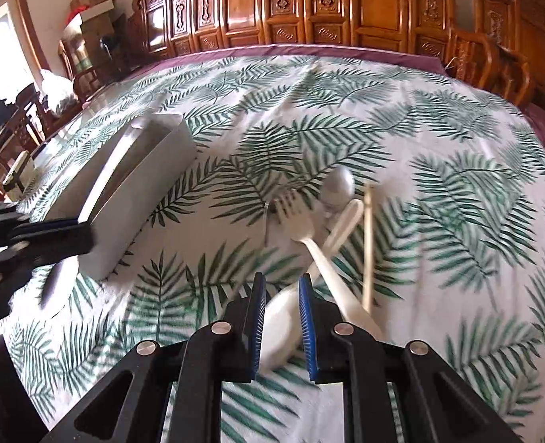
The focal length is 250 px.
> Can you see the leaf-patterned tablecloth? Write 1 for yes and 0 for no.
1
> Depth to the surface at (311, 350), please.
7.4 centimeters.
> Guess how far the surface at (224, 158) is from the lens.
27.6 centimeters.
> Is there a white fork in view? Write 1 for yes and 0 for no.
1
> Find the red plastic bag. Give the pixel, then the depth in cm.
I don't see the red plastic bag anywhere in the frame.
